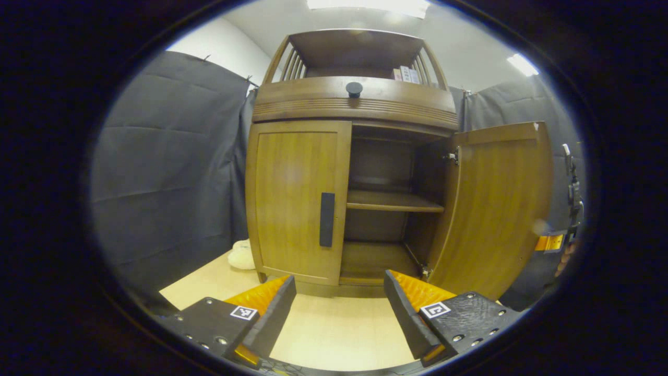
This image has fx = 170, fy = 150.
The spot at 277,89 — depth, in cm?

Roughly 26cm.

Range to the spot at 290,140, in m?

Somewhere near 0.27m.

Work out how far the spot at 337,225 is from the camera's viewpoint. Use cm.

The spot at 337,225 sits about 30cm away.

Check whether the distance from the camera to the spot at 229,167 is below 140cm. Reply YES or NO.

YES.

